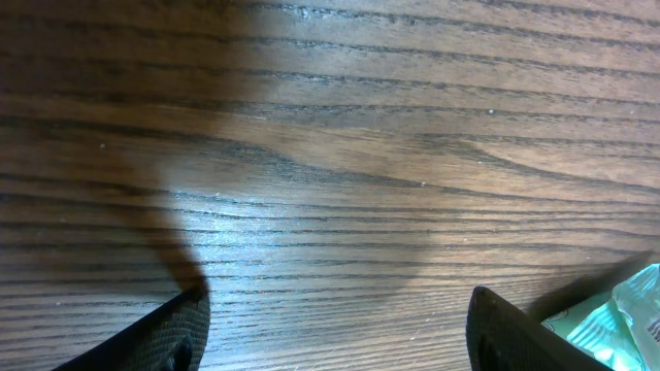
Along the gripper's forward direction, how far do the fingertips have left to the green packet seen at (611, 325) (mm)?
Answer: Something like 33 mm.
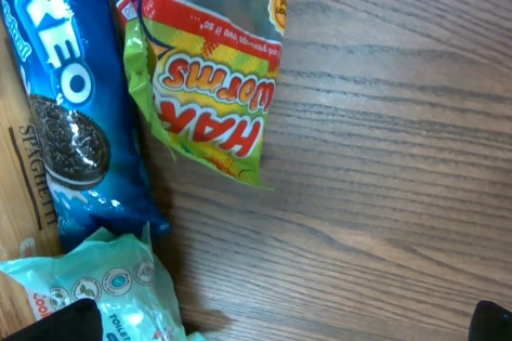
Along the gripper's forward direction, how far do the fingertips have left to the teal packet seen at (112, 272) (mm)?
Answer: Something like 71 mm.
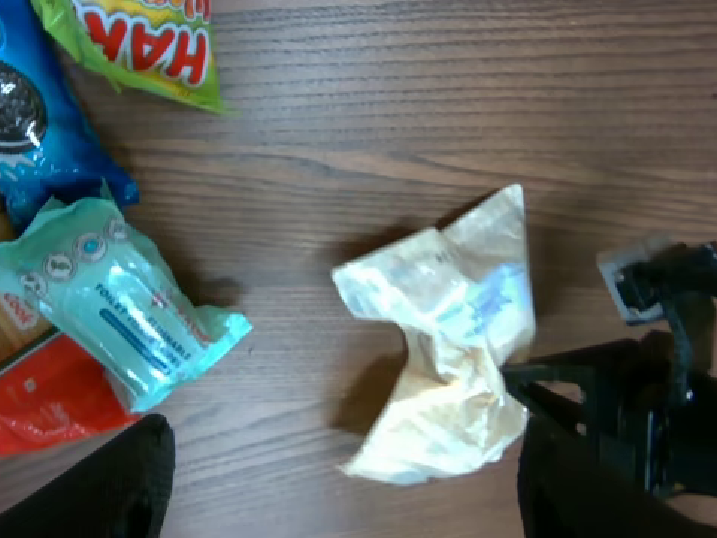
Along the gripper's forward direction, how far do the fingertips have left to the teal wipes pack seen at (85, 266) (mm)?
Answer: Something like 124 mm.
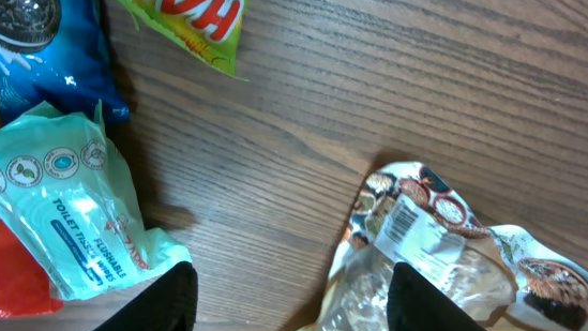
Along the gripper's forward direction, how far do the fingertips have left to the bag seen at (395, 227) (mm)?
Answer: Something like 115 mm.
